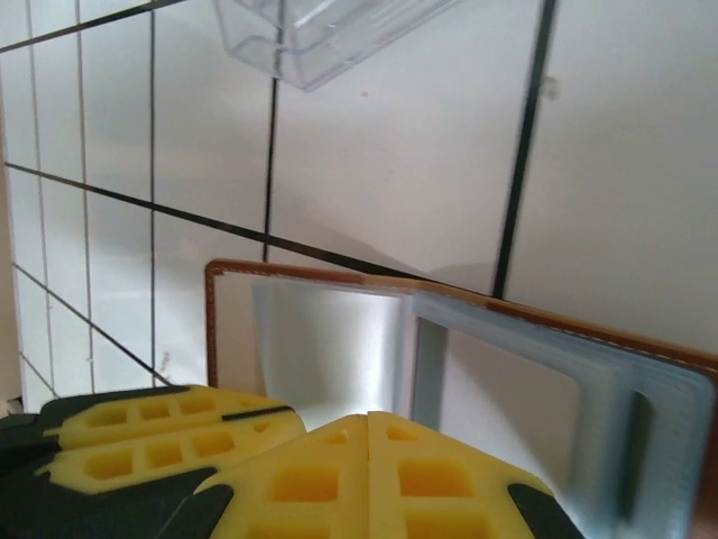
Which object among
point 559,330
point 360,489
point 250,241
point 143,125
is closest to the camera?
point 360,489

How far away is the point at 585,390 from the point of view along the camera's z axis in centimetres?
9.6

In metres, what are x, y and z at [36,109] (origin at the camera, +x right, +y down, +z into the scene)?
(-0.258, -0.132, 0.351)

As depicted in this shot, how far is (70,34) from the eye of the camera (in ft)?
0.953

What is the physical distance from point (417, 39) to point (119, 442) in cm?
13.5

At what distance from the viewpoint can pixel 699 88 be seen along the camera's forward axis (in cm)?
8.8

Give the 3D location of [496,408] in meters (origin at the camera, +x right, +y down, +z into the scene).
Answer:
(0.036, 0.035, 0.114)

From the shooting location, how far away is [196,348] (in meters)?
0.229

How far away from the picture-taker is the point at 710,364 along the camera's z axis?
0.090 meters

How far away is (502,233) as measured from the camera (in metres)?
0.118

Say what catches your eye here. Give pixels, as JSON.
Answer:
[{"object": "opened card holder", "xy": [336, 336]}]

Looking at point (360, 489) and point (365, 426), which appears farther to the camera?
point (365, 426)

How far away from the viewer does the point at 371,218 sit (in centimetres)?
14.5

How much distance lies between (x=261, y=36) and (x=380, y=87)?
0.063 metres

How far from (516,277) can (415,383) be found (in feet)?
0.133

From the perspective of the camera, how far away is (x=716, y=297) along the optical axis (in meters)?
0.090

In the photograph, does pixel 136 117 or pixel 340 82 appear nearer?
pixel 340 82

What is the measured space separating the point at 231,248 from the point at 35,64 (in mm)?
285
